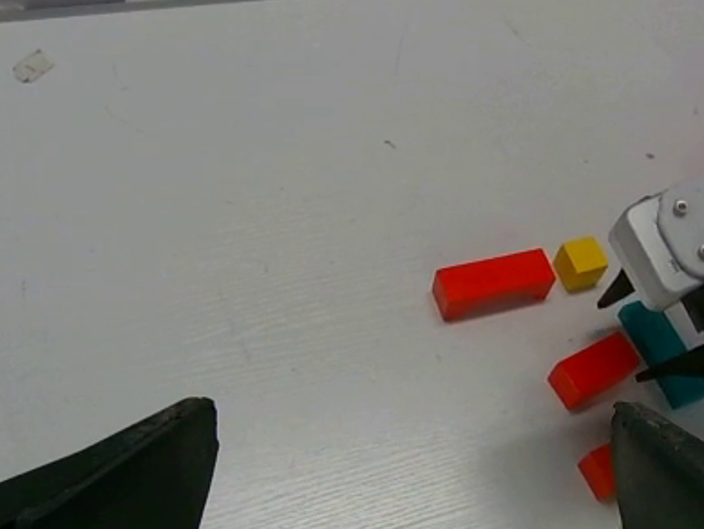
Suppose the picture were reflected as in a mirror. Where would the red block at <498, 283> sit relative to the gripper, right or left?
Left.
Measuring x from the photo's centre, increasing to the right, is the red block at <498, 283>'s horizontal error positive or negative?
Positive.
Measuring distance in pixels from the image's bottom edge, which of the yellow block at <580, 261> or the red bar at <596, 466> is closer?
The red bar.
Suppose a fan blew on the red bar from the side that faces away from the centre of the picture. Which way would it get pushed, left or right?
Left.
If this image were spun half a turn, would the gripper appear right of the red bar?
Yes.
